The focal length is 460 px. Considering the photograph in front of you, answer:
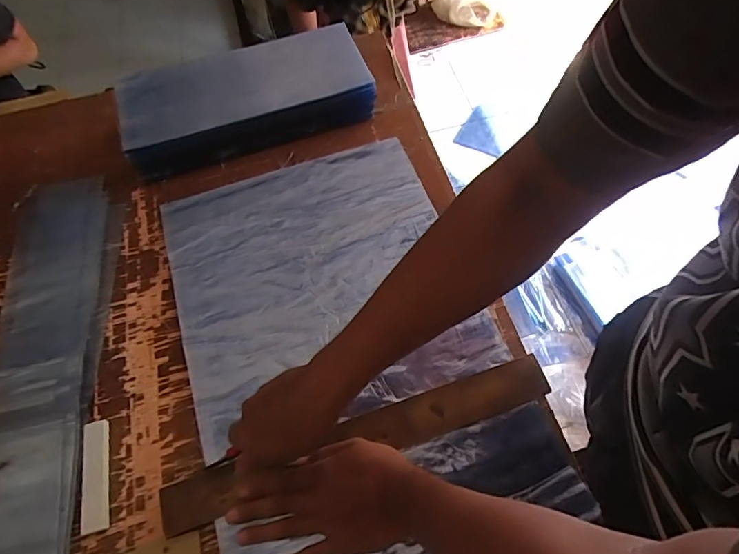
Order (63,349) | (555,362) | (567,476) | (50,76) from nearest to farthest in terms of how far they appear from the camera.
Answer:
(567,476) → (63,349) → (555,362) → (50,76)

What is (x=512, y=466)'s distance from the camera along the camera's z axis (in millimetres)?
499

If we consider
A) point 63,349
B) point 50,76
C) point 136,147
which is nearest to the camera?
point 63,349

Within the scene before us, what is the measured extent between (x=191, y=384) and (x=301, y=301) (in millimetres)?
161

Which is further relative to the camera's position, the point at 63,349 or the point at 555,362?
the point at 555,362

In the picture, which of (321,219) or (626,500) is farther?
(321,219)

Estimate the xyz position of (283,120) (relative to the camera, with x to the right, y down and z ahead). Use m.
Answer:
(-0.131, -0.237, 0.692)

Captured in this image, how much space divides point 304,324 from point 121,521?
0.924 ft

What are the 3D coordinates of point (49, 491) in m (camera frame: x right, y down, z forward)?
(-0.344, 0.230, 0.500)

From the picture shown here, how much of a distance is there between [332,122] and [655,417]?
580 millimetres

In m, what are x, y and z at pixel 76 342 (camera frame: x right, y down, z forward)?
(-0.365, 0.081, 0.575)

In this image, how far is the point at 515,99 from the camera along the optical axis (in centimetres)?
233.0

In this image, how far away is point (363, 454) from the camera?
0.470 metres

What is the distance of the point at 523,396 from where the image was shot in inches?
20.88

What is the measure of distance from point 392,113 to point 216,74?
11.25 inches

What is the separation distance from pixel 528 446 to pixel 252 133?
561 mm

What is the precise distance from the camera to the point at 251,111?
668mm

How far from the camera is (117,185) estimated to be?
0.696 m

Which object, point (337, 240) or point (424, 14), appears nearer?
point (337, 240)

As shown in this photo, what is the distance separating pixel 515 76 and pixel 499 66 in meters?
0.122

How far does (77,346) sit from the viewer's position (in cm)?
57.2

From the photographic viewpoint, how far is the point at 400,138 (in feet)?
2.403

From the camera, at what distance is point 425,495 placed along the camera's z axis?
0.395m
